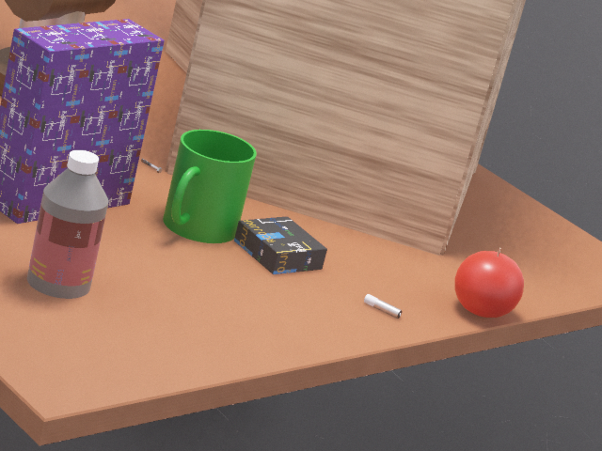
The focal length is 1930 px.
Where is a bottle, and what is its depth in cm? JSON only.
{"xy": [69, 230], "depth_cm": 195.5}
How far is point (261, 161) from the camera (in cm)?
230.6
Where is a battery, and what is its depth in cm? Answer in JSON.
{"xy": [383, 306], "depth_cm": 212.6}
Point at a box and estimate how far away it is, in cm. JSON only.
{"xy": [74, 108], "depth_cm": 210.0}
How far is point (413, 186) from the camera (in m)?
2.278
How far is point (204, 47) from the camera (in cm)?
226.8
